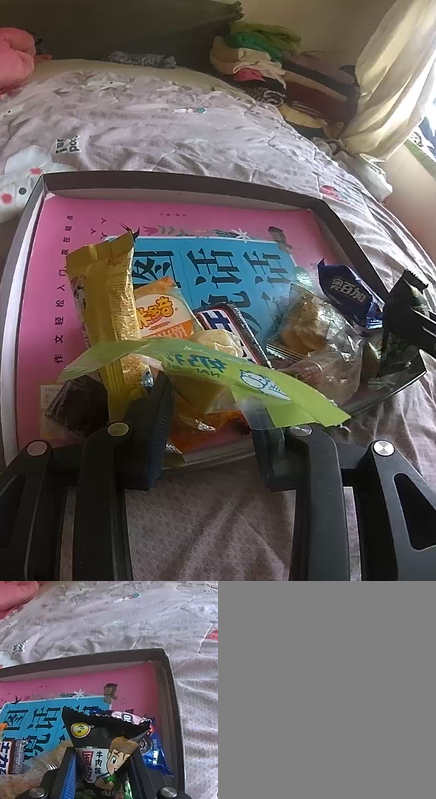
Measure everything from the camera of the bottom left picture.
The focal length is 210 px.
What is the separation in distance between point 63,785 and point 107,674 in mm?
217

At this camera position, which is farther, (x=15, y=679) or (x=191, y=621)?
(x=191, y=621)

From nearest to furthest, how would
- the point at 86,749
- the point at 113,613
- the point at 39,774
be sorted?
the point at 86,749 → the point at 39,774 → the point at 113,613

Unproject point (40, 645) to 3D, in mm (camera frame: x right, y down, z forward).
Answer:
(-152, -99, 440)

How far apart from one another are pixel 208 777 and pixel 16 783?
0.16 metres

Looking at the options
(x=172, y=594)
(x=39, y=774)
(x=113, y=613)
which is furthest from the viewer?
(x=172, y=594)

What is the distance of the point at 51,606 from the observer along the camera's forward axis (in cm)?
66.6

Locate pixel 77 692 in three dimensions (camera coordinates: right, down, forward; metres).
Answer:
(-0.042, 0.004, 0.276)

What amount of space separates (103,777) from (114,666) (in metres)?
0.20

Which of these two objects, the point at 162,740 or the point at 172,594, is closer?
the point at 162,740

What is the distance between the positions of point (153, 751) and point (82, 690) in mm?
149

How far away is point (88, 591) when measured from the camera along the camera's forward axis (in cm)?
73.7

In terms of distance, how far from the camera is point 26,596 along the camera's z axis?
2.838 feet

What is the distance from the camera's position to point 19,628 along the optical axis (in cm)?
53.8

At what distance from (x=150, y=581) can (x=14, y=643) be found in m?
0.57

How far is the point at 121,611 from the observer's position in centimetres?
52.9

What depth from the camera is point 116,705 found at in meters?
0.24

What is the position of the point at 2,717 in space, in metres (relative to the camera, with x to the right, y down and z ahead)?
(-0.153, 0.039, 0.270)

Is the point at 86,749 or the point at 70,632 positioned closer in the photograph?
the point at 86,749

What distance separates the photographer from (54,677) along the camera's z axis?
1.033ft

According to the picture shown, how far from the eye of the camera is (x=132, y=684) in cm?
26.2

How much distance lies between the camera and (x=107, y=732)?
0.11 meters

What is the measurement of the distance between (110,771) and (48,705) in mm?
184
